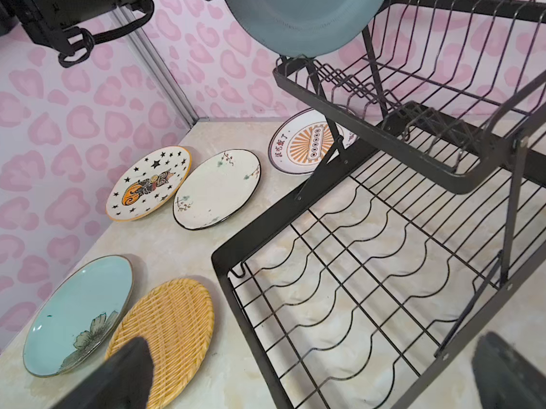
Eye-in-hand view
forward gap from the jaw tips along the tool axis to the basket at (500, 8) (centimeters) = 29
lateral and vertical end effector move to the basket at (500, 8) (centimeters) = right by 20, up by 8
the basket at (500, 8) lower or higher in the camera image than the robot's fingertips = higher
